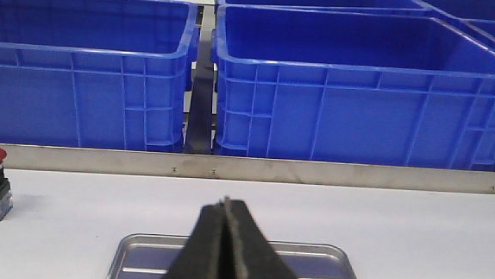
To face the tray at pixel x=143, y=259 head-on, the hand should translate 8 cm left and 21 cm down.
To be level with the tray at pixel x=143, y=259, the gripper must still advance 25 cm.
